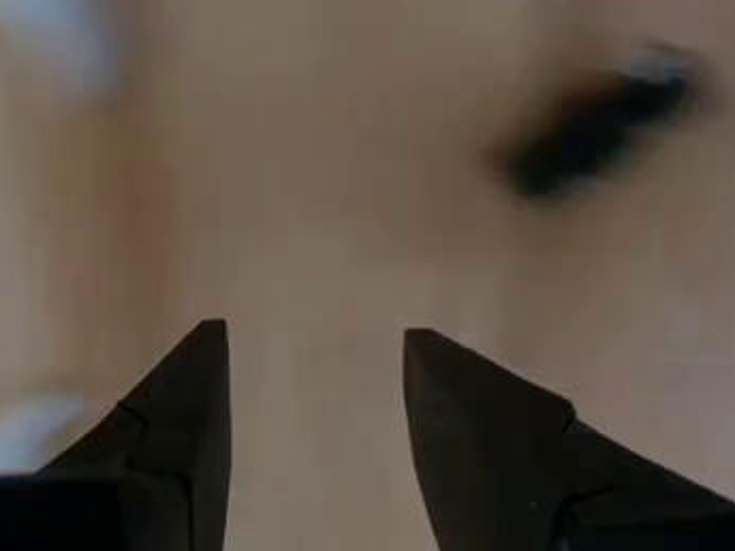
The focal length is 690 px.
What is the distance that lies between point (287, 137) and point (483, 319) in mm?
52

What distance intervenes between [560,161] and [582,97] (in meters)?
0.012

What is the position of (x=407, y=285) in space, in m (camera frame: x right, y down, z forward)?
(0.007, 0.002, 0.136)

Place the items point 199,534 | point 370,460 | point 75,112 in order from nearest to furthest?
point 199,534 → point 75,112 → point 370,460

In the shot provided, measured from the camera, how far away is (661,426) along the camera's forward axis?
14.9 cm

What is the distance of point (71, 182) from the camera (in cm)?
12.6

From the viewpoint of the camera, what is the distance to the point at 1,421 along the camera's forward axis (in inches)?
5.77

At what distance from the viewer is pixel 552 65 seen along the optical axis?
12.1 centimetres

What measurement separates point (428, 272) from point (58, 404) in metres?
0.084

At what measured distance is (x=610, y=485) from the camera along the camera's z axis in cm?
6.6

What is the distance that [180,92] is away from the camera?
0.396ft

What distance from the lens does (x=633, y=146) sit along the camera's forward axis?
4.99 inches

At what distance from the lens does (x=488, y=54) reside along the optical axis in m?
0.120

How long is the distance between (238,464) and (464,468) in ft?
0.259

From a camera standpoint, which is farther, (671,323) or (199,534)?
(671,323)

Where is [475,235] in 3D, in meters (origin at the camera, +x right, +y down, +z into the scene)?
(0.020, -0.008, 0.133)

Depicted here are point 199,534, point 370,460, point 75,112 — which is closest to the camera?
point 199,534

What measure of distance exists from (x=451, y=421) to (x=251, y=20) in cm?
7.5

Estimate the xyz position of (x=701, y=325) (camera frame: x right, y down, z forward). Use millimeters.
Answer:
(64, 9, 141)

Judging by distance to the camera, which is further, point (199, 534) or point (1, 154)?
point (1, 154)

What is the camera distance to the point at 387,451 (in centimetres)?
15.1

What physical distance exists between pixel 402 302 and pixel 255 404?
0.038 meters
